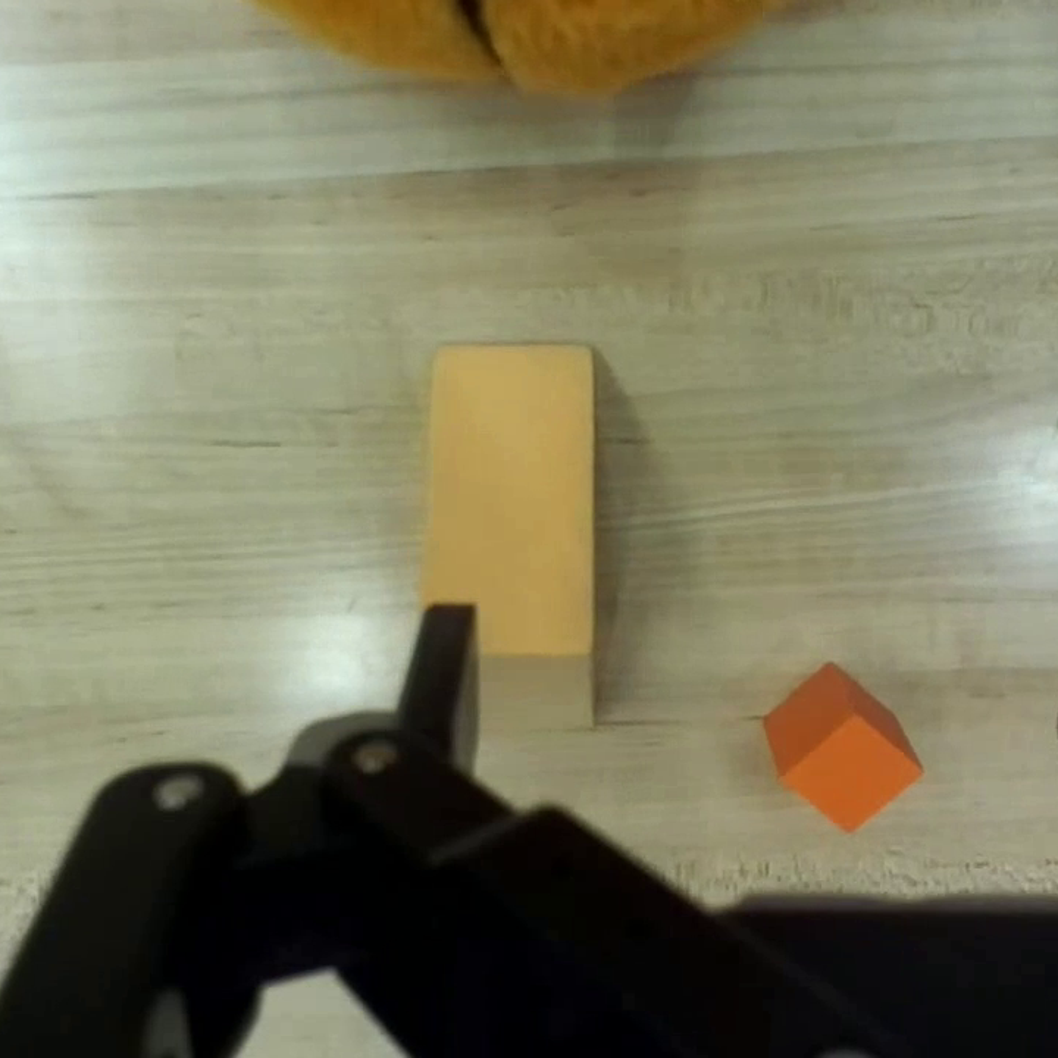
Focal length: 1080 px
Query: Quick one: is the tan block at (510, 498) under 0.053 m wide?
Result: yes
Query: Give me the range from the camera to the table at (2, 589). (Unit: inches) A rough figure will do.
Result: 11 in
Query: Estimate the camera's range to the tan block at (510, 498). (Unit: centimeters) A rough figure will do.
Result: 24 cm
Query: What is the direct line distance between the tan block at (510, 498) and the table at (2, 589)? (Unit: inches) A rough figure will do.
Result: 6 in
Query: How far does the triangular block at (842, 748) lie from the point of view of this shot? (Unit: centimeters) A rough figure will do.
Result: 27 cm
